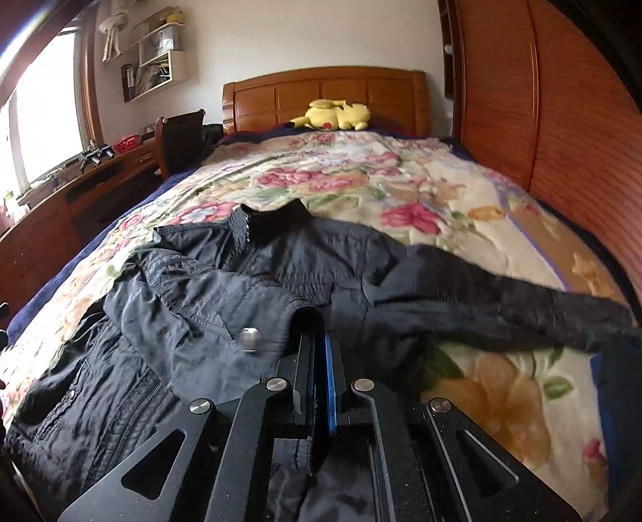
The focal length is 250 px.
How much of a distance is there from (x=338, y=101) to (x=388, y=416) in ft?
5.812

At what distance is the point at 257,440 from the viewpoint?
54 millimetres

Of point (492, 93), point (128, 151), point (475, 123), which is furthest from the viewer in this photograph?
point (128, 151)

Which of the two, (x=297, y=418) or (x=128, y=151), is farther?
(x=128, y=151)

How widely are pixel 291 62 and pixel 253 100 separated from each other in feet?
1.355

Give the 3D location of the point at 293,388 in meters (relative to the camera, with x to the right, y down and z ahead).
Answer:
(-0.010, 0.038, 0.080)

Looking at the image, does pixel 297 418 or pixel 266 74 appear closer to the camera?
pixel 297 418

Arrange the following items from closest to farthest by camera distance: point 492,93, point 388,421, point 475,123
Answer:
point 388,421
point 492,93
point 475,123

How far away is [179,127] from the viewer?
41.30 inches

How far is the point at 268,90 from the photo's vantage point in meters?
1.429

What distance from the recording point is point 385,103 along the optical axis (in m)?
1.432

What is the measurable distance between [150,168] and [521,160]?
82.66 inches

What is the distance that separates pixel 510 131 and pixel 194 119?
1610 mm

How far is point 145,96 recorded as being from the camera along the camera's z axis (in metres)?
1.293

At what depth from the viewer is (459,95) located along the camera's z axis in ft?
3.263

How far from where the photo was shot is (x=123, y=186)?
3.952 ft

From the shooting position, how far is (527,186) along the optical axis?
2.018ft

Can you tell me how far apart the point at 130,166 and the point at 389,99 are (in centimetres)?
179.6

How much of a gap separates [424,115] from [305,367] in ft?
6.366

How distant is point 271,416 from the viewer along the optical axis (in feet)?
0.220

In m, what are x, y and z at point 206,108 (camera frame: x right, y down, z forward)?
(-0.944, -1.340, 1.555)

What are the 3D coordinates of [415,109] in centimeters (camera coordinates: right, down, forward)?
(64.3, -117.0, 143.9)
